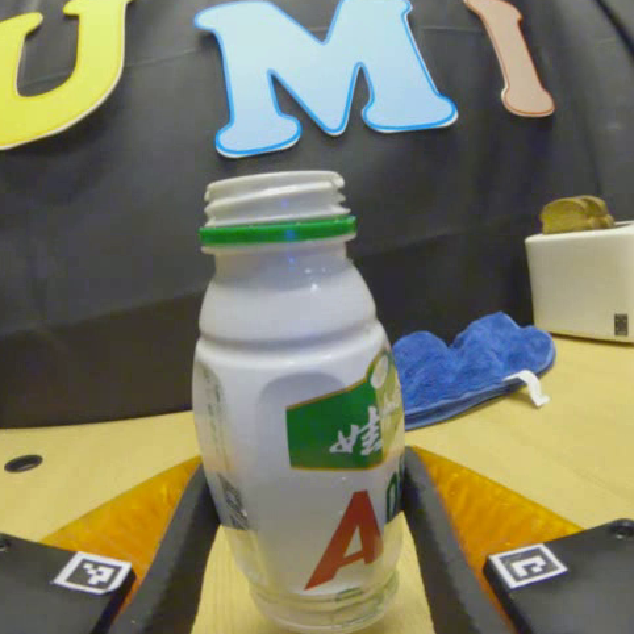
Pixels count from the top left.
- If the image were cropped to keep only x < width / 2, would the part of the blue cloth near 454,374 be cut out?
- yes
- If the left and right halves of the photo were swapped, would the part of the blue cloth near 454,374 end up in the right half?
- no
